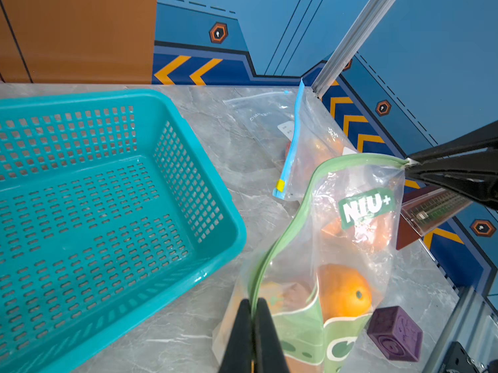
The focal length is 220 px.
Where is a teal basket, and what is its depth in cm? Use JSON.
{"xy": [92, 218], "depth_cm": 31.2}
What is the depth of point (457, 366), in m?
0.442
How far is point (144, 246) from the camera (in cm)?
32.3
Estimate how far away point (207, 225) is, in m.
0.320
